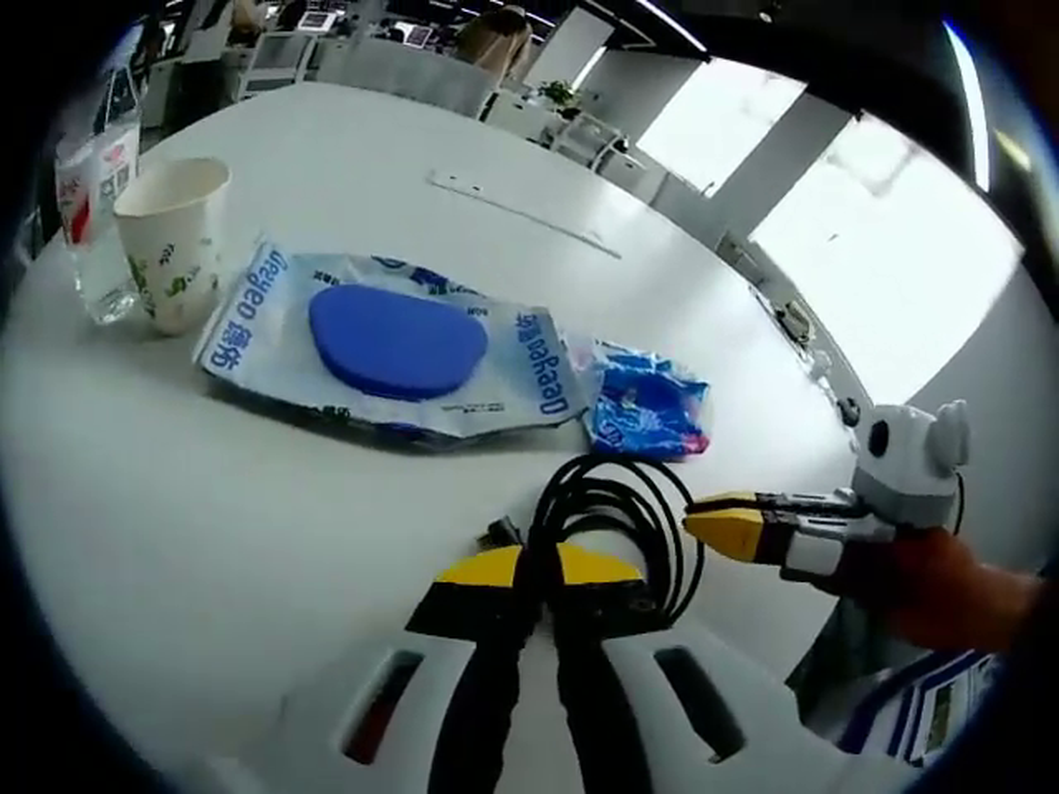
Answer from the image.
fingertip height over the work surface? 4.0cm.
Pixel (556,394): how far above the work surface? 2.4cm.
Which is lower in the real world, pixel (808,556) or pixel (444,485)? Pixel (444,485).
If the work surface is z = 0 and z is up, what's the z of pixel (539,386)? 1.9cm.
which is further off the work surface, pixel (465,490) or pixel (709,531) Pixel (709,531).
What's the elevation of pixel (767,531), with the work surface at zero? 7.1cm.
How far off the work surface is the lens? 15.3cm.
